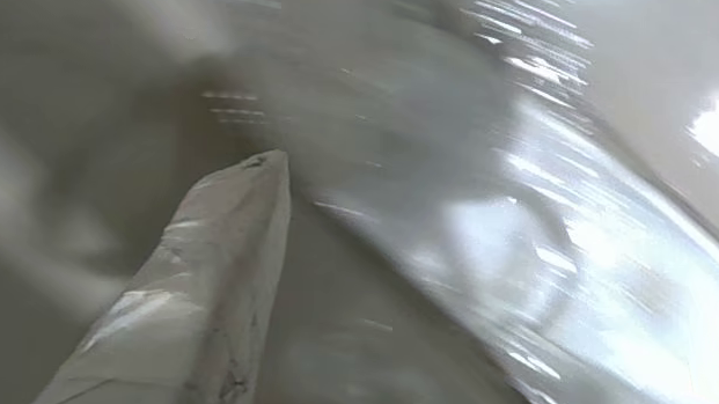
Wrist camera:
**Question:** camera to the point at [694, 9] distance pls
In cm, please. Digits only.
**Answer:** 28.1

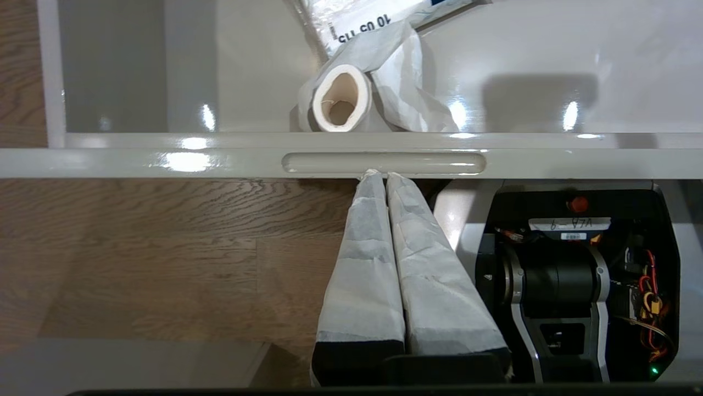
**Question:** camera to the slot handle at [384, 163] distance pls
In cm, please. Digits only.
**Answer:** 22.3

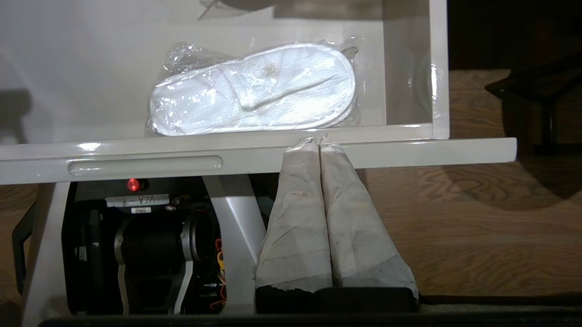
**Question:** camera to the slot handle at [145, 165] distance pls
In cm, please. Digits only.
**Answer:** 21.6

